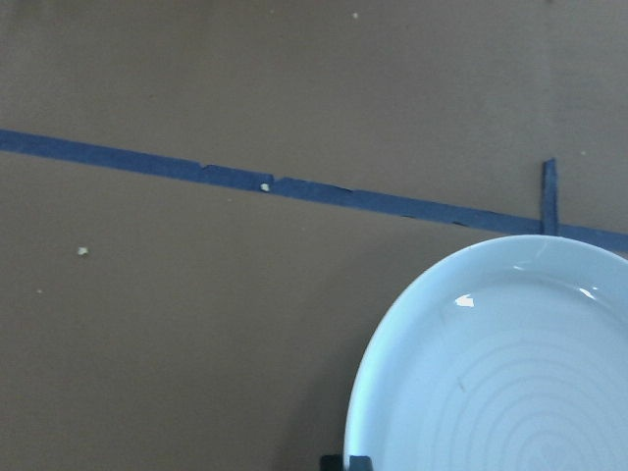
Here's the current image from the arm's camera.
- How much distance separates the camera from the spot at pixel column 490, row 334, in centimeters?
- 19.0 cm
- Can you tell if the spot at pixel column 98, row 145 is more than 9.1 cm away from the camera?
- Yes
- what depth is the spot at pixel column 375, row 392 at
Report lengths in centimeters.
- 17.3 cm
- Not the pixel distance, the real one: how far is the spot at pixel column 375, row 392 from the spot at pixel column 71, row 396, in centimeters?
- 11.4 cm
